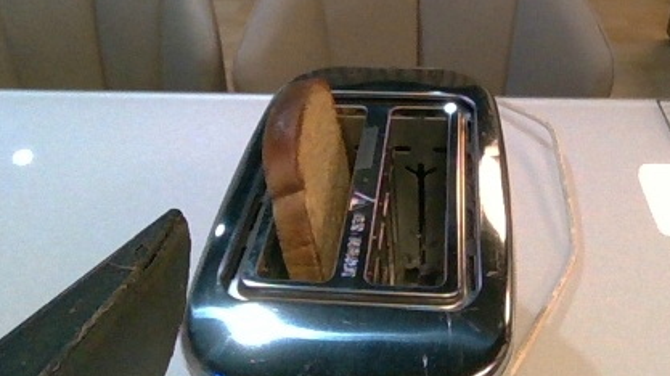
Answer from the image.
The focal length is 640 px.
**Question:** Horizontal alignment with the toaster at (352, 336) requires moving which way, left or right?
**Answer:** Left.

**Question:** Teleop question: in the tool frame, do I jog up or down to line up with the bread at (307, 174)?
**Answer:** Down.

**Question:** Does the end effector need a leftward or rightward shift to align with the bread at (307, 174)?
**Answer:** Left.

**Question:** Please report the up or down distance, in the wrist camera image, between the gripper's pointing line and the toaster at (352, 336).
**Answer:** Down 155 millimeters.

